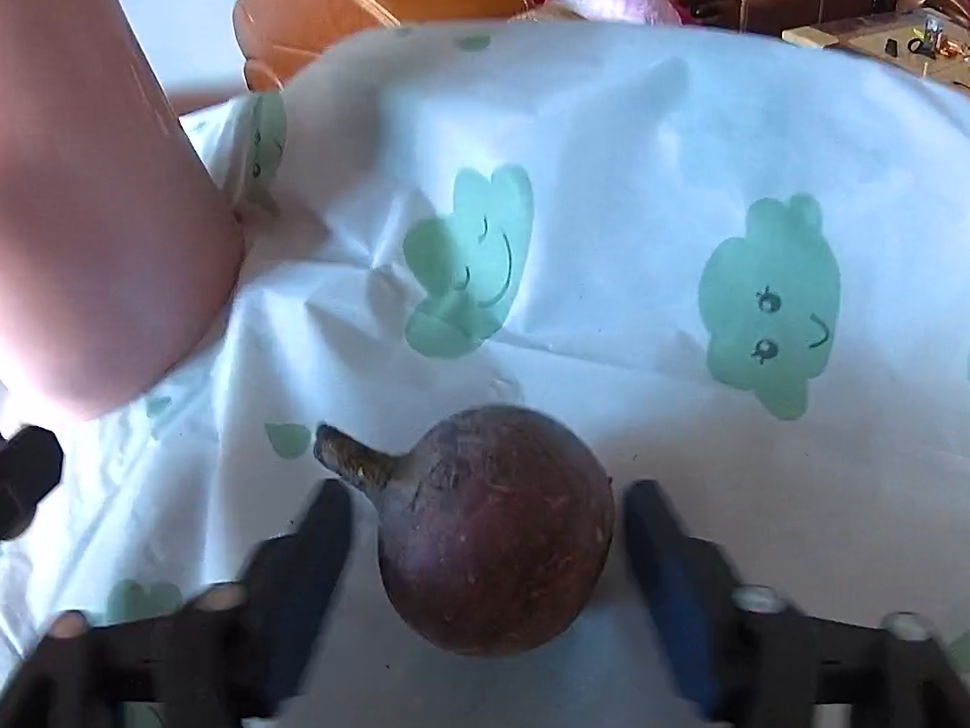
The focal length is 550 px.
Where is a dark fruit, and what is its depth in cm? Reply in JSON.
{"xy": [501, 512], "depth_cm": 8.6}
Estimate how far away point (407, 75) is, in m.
0.178
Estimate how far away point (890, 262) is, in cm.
12.9
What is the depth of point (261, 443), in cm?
14.1
